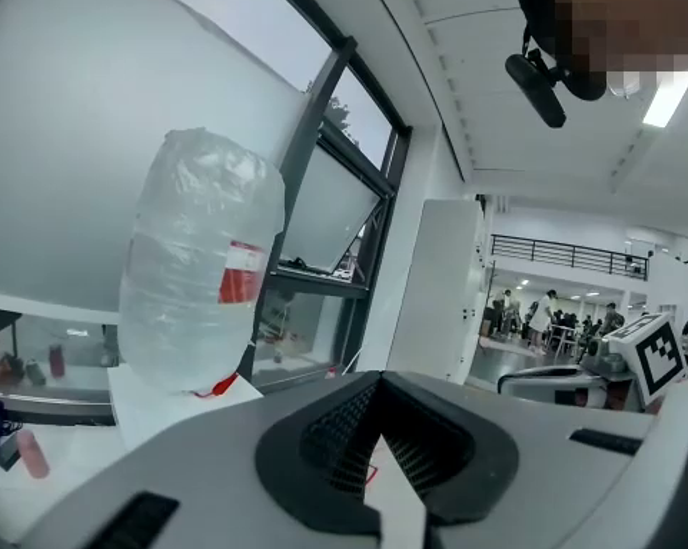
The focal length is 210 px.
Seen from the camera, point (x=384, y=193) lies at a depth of 1.7 metres.
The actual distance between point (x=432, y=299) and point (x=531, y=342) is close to 5.5 metres.
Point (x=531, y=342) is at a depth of 4.3 metres.
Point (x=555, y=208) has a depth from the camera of 3.5 metres.
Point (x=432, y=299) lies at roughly 1.4 metres from the camera.
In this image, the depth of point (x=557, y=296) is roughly 4.1 metres.
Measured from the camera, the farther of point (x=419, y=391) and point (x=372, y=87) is point (x=372, y=87).
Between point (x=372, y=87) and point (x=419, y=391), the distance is 2.0 metres.
